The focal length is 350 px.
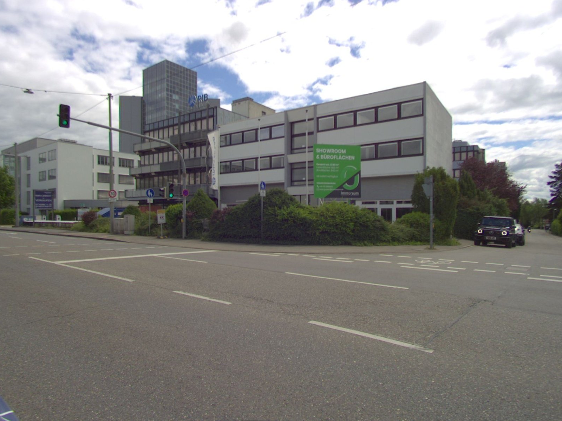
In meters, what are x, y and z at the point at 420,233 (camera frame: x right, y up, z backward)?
(7.65, -1.22, -19.93)

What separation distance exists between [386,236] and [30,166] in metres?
82.8

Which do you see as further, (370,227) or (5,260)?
(370,227)

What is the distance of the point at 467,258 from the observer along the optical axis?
14.4 meters

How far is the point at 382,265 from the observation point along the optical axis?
36.6 ft

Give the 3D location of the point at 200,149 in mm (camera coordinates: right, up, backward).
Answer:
(-11433, 8342, -48729)

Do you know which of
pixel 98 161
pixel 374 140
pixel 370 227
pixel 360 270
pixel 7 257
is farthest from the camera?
pixel 98 161

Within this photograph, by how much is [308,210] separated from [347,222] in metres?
2.04

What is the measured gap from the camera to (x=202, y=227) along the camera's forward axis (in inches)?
795

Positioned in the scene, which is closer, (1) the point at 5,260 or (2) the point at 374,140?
(1) the point at 5,260

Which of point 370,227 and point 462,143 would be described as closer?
point 370,227

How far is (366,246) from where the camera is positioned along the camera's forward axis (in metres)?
17.1

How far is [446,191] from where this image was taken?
21808 mm

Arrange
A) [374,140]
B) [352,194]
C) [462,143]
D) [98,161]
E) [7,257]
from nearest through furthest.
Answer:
[7,257]
[352,194]
[374,140]
[98,161]
[462,143]

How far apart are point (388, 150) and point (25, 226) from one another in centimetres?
4441

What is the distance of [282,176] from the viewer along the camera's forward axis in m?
41.0

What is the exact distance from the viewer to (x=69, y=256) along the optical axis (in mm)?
12771

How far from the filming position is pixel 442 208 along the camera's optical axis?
21.2m

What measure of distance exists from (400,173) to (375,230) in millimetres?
17757

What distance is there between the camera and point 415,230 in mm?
19935

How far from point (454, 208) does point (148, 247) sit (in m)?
17.8

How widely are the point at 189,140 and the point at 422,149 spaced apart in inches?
1158

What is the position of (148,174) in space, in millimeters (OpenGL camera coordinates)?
(-20603, 5387, -52972)
